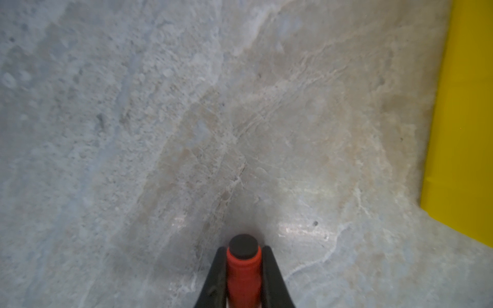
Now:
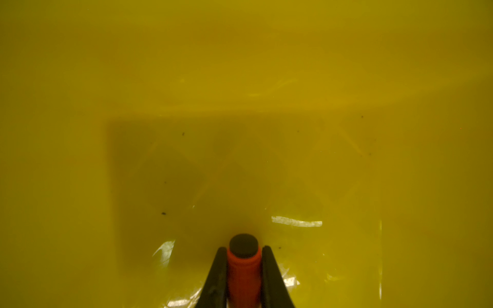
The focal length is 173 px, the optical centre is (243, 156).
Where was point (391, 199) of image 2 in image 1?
out of view
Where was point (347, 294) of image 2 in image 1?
out of view
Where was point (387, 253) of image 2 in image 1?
out of view
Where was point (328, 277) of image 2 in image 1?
out of view
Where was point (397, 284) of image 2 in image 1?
out of view
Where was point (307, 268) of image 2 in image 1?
out of view
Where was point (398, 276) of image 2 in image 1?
out of view
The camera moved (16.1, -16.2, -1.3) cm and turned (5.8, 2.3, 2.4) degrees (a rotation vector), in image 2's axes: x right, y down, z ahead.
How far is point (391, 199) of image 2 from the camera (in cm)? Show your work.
In image 1: out of view, so can't triangulate
Depth by eye ≈ 9.5 cm
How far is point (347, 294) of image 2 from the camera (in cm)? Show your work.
In image 1: out of view, so can't triangulate
Depth by eye ≈ 11.3 cm
